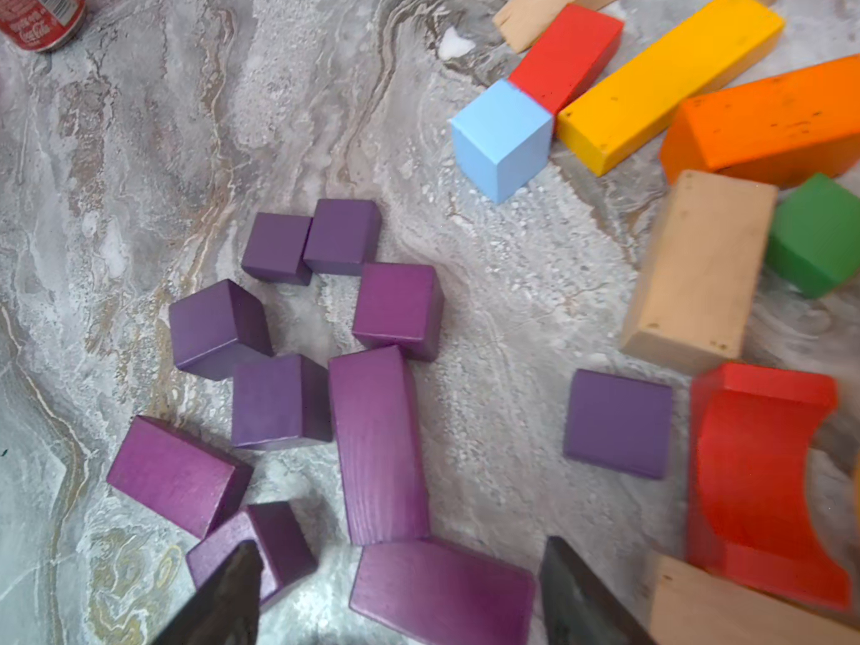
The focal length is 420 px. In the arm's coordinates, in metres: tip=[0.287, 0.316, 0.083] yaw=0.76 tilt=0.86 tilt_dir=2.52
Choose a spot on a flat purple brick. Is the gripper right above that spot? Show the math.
Flat purple brick: pixel (441, 604)
Going straight down, the gripper lands at: (431, 541)
Gap right in the picture ≈ 0.003 m
Gap up in the picture ≈ -0.018 m
Picture right, in the arm's axes = (cos(yaw), sin(yaw)) = (cos(0.76), sin(0.76)) = (0.725, 0.689)
Picture up, in the arm's axes = (-sin(yaw), cos(yaw)) = (-0.689, 0.725)
Move = gap right * picture right + gap up * picture up = 0.003 * (0.725, 0.689) + (-0.018) * (-0.689, 0.725) = (0.015, -0.011) m
Target = tip + move = (0.287, 0.316) + (0.015, -0.011) = (0.302, 0.305) m
Distance to move = sqrt(0.015^2 + (-0.011)^2) = 0.019 m
Lined up (within 0.02 m)? 0.019 < 0.02, so yes
